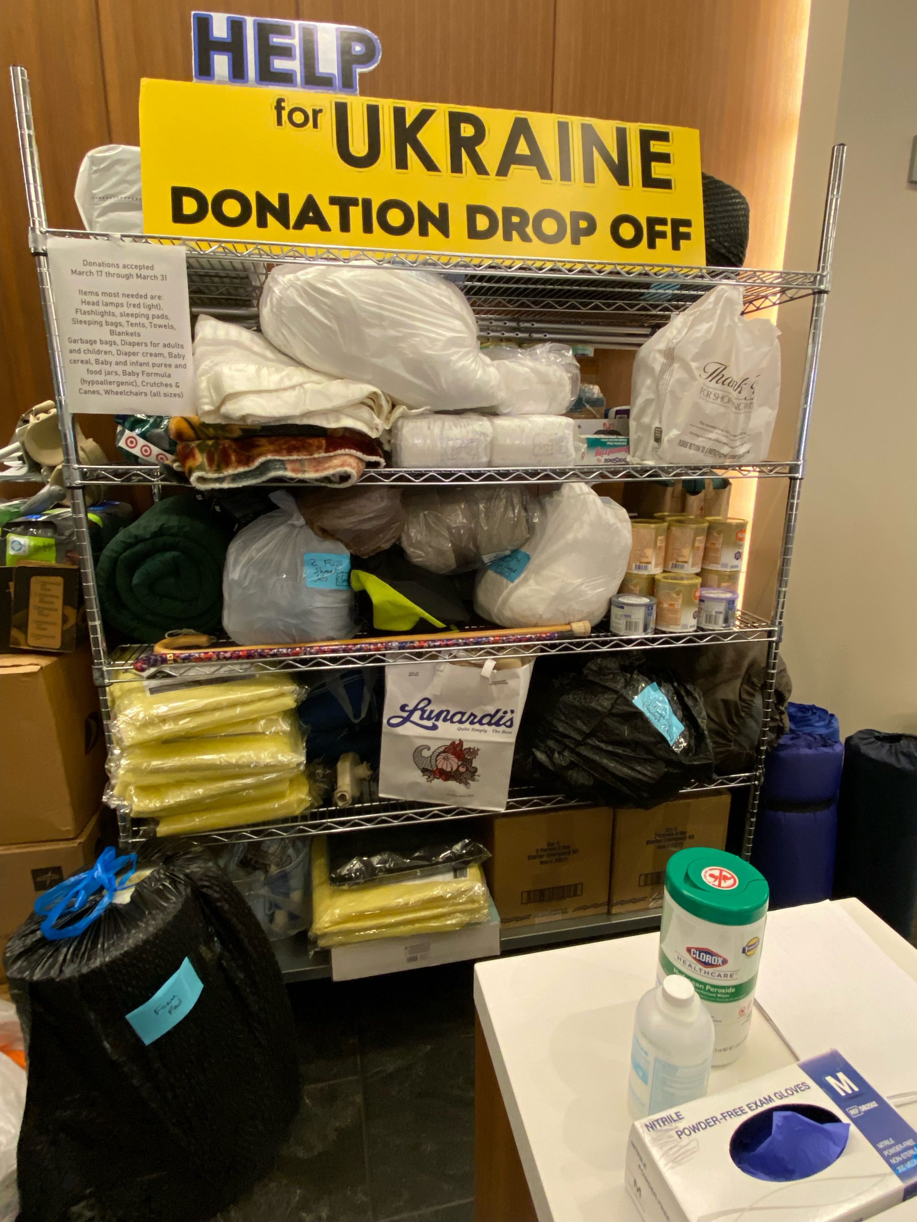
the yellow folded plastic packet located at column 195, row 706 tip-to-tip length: 1.1 ft.
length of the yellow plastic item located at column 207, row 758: 1.1 ft.
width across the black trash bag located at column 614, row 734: 1.2 ft.
